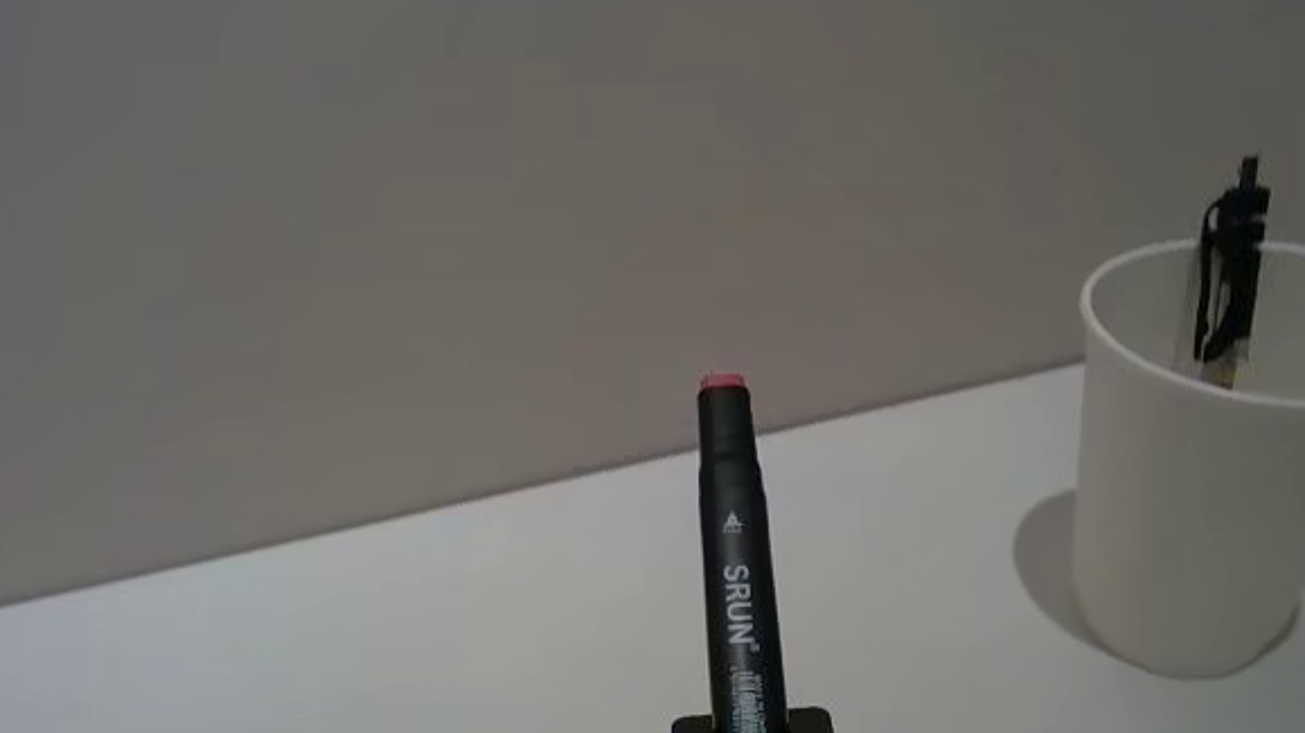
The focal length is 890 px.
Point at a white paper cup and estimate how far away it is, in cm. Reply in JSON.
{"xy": [1222, 483], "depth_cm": 21.7}
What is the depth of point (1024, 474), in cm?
35.9
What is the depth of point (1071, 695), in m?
0.269
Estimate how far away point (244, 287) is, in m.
0.304
